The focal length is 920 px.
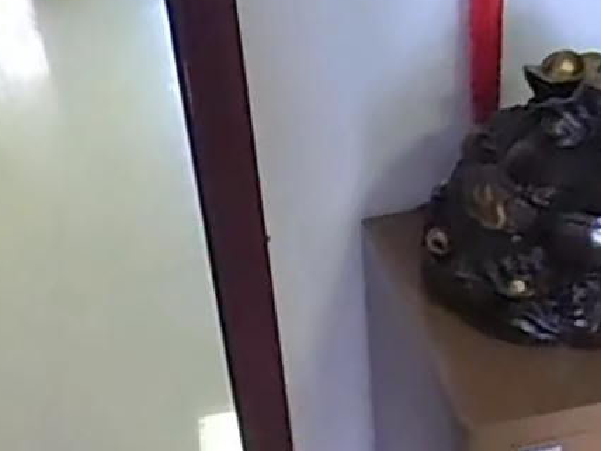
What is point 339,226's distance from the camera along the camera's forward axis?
4.289ft

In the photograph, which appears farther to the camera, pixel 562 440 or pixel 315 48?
pixel 315 48

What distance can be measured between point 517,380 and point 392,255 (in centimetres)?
23.0

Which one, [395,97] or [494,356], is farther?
[395,97]

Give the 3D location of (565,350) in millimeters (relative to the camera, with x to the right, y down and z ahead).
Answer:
(283, 133, 1004)

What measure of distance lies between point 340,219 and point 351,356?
23.9 centimetres

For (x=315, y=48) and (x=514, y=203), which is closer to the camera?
(x=514, y=203)

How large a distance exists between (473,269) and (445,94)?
0.280 m

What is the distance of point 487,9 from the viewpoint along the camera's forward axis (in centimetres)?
112.8

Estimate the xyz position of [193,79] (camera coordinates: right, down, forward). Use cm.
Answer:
(-13.1, -17.8, 111.3)

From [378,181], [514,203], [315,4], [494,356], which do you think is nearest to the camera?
[514,203]

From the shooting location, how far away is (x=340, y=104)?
1.209m

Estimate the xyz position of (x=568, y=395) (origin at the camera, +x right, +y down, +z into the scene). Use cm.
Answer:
(29.9, 19.0, 105.1)

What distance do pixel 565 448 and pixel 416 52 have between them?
0.495 m

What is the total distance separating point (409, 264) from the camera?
1.162m

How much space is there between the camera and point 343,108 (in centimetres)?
121.4

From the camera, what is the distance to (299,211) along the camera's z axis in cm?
130.2

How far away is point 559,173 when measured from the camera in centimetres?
88.9

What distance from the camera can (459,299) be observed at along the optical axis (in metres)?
1.001

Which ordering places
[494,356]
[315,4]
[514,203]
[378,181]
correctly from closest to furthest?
[514,203] → [494,356] → [315,4] → [378,181]

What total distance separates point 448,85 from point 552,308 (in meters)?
0.333

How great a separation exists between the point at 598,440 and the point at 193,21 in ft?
2.070

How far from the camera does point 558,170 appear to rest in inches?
34.97
